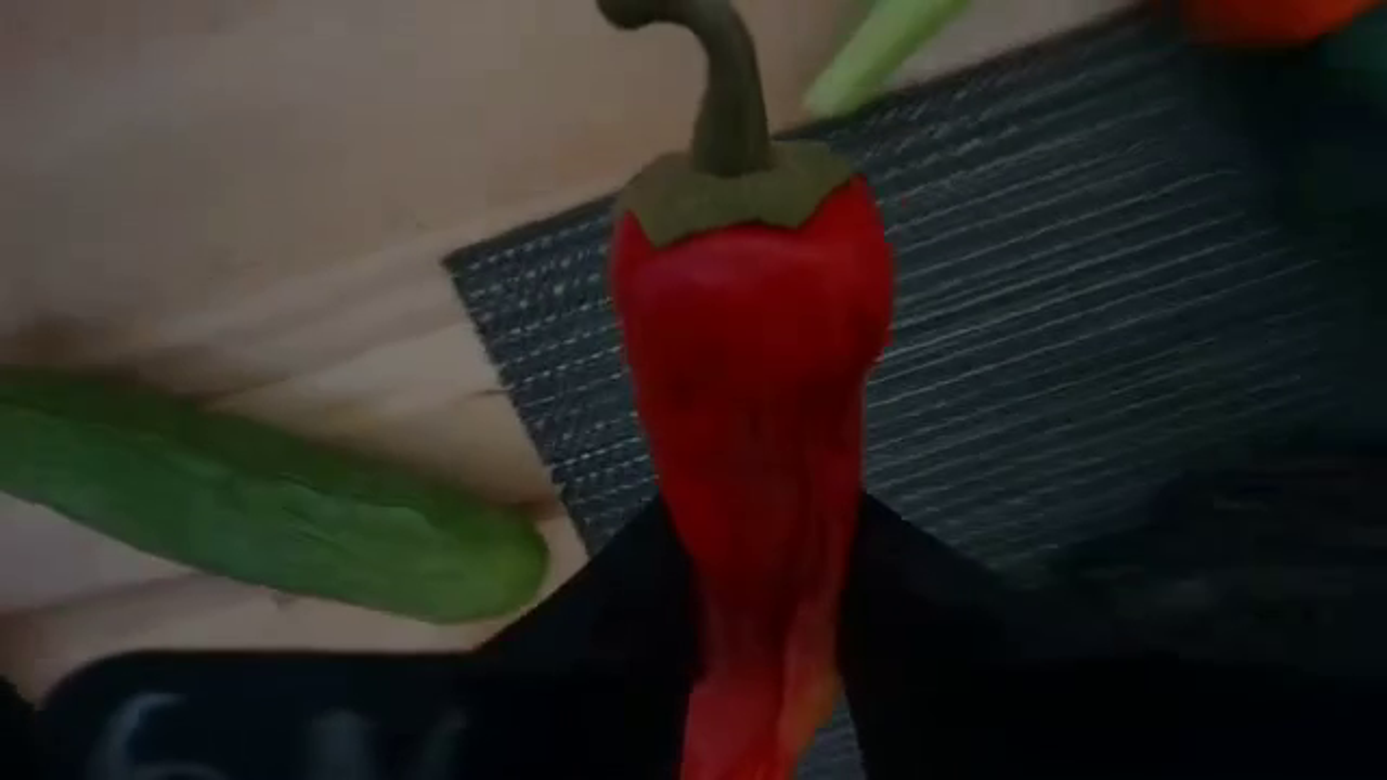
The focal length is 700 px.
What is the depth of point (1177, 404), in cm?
21.9
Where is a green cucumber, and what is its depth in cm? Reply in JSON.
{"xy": [258, 510], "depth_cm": 18.3}
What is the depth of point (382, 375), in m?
0.202
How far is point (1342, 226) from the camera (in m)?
0.198
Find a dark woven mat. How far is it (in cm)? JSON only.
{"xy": [1128, 282], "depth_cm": 20.2}
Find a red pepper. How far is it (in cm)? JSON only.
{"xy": [755, 412], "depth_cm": 7.6}
